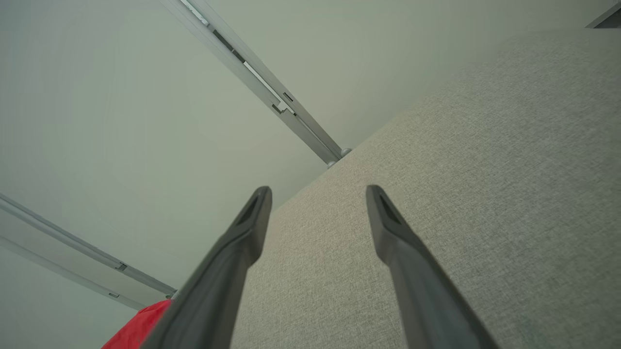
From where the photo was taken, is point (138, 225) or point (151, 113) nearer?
point (151, 113)

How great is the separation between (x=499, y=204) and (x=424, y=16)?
0.553 meters

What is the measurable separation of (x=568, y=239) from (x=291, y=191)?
66.6 centimetres

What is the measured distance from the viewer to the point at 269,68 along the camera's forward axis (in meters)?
0.595

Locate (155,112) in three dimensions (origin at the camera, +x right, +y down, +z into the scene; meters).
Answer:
(-0.401, -0.156, 0.614)

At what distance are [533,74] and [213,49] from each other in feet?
1.920

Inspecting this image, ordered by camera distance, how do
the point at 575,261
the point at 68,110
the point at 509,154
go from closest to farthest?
the point at 575,261 → the point at 509,154 → the point at 68,110

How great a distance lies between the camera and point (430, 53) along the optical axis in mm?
602

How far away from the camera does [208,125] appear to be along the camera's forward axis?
0.645 metres

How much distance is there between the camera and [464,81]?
33.9 centimetres

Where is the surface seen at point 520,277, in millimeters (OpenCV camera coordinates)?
(140, 70, 154)

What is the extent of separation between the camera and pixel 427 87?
2.103 feet

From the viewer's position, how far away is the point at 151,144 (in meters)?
0.655

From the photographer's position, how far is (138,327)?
43.1 centimetres

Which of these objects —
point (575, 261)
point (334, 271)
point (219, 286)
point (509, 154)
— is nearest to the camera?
point (219, 286)

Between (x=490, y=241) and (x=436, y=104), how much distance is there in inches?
8.96

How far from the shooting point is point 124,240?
2.664ft

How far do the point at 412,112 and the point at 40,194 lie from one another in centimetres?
105.4

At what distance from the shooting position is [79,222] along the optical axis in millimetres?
757

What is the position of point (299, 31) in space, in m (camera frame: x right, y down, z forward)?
(-0.025, -0.330, 0.558)

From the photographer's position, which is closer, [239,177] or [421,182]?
[421,182]

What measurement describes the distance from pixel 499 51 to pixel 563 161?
232mm

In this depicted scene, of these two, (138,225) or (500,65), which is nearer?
(500,65)
